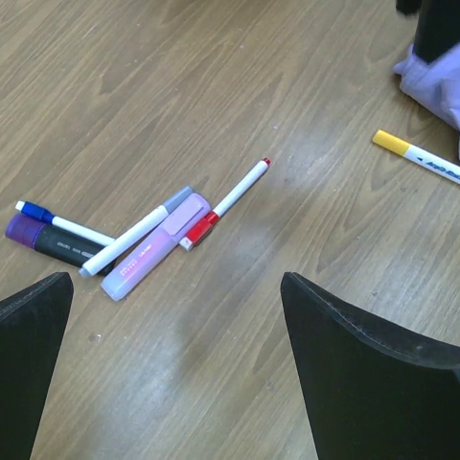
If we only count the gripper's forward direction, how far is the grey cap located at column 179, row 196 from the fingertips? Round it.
6 in
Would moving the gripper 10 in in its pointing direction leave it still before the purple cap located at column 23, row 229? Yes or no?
no
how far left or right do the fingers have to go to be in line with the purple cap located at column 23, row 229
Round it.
left by 6 in
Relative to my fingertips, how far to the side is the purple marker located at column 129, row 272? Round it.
left by 2 in
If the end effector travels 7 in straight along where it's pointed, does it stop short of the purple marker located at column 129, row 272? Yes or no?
no
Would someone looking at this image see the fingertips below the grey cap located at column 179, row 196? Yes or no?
yes
